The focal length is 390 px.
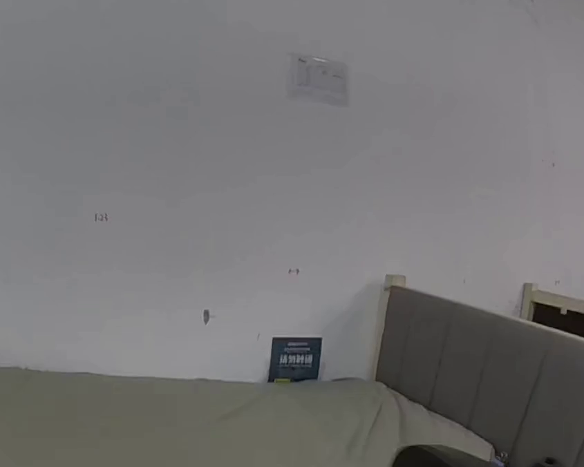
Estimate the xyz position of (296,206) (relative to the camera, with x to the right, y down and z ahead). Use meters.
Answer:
(0.015, -0.086, 1.261)

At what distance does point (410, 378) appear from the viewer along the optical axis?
1.070m

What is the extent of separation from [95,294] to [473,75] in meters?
1.707

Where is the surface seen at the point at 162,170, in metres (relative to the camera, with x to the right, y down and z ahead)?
(-0.379, -0.191, 1.117)

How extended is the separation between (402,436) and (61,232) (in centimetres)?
106.9

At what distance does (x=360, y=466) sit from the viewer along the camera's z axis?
687mm

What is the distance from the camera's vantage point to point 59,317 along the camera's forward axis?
3.293ft

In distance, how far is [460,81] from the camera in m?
1.519

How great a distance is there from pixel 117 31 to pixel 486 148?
1.467 metres

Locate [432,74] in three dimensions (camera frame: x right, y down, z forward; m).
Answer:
(0.588, -0.615, 1.464)

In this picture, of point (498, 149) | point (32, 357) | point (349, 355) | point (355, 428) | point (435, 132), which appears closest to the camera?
point (355, 428)

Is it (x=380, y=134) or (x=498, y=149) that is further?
(x=498, y=149)

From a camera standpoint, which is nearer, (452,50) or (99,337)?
(99,337)

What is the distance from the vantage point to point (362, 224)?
1.343 meters

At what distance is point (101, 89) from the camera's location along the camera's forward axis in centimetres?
105.0

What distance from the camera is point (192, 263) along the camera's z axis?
115.1cm

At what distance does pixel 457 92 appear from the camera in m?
1.510

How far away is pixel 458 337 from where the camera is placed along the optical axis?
92.7 cm

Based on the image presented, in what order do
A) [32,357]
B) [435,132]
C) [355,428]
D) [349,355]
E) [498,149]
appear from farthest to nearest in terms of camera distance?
[498,149], [435,132], [349,355], [32,357], [355,428]

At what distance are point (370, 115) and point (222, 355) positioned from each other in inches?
37.49

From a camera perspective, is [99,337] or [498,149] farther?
[498,149]

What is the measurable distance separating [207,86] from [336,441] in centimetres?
104.6

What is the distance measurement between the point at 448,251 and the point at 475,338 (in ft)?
2.141
